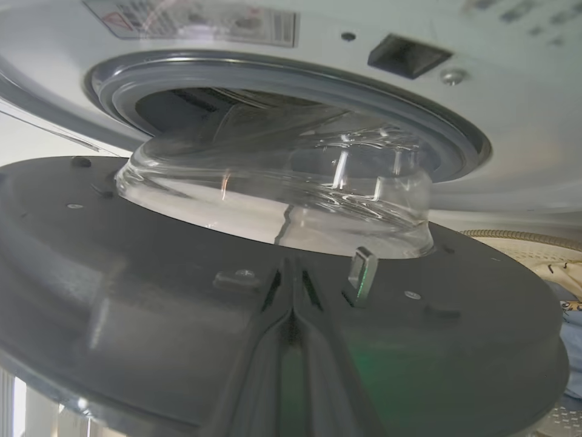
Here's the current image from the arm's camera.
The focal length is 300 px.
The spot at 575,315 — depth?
36.8 centimeters.
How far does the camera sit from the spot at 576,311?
37.6 centimeters.
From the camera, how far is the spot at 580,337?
34.0 centimeters.
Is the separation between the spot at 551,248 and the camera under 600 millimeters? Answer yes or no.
Yes.
